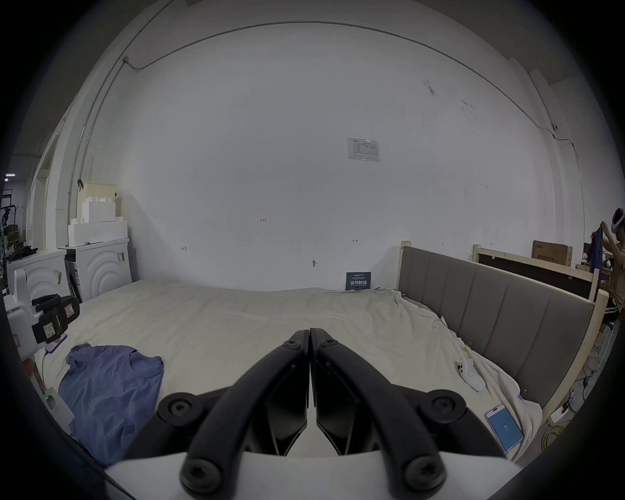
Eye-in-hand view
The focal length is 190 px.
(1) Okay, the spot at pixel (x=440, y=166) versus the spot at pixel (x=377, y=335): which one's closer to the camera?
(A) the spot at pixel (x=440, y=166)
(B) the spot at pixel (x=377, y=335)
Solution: B
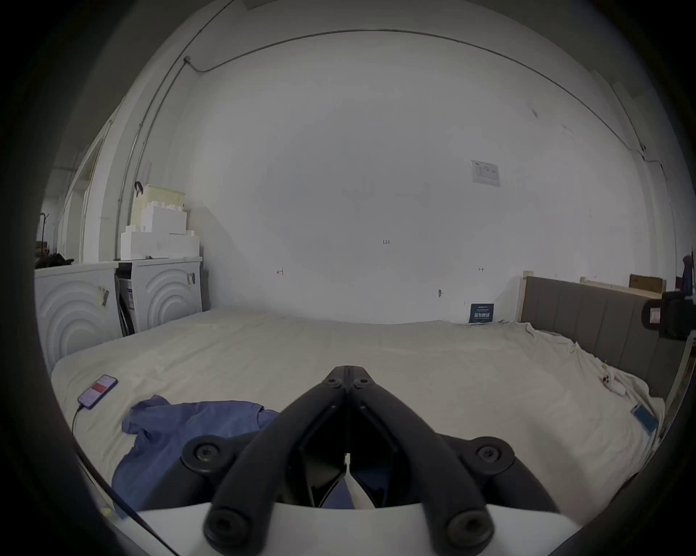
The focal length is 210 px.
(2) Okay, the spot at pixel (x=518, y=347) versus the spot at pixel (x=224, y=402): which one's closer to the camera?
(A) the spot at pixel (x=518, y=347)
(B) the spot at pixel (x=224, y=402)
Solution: B
